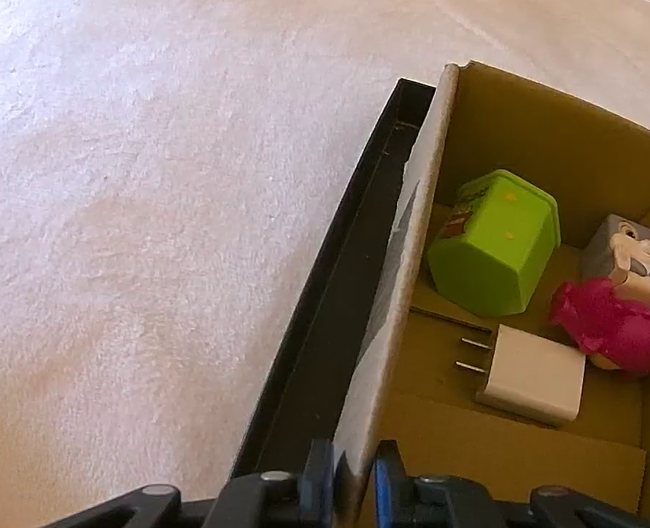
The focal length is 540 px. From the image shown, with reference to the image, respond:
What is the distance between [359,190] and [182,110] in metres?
0.126

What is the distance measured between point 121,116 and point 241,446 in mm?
221

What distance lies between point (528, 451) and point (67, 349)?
0.215m

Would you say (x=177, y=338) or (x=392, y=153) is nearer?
(x=177, y=338)

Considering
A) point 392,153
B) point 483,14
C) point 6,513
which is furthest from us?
point 483,14

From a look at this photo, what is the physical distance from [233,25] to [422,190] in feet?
0.867

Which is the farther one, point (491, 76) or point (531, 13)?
point (531, 13)

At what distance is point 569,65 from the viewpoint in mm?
363

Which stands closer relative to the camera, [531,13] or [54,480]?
[54,480]

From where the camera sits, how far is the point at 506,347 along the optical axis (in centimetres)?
21.9

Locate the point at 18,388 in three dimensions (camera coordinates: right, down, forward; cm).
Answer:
(-14.7, 5.5, 22.3)

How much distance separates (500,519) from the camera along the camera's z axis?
7.7 centimetres

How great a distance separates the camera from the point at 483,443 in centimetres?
21.1

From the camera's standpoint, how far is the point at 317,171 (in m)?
0.293

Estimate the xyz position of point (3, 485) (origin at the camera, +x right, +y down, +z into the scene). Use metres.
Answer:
(-0.149, 0.095, 0.200)

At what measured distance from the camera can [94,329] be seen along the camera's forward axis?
241mm

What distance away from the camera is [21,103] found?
323 millimetres

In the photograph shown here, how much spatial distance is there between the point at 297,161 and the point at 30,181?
16.0cm

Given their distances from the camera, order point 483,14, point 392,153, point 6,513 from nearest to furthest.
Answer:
point 6,513 < point 392,153 < point 483,14

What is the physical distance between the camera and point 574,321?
0.225m

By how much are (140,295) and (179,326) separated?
27 mm

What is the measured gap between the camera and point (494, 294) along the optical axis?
22.7 cm

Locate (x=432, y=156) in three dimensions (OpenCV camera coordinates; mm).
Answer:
(35, -36, 175)
